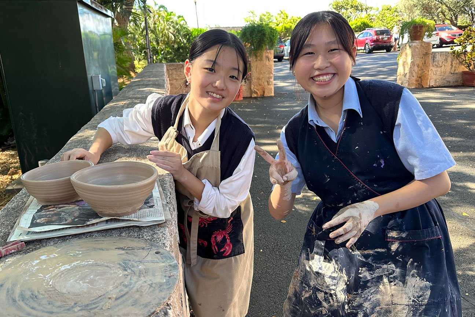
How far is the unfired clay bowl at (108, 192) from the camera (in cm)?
140.1
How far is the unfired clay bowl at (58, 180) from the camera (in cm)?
150.1
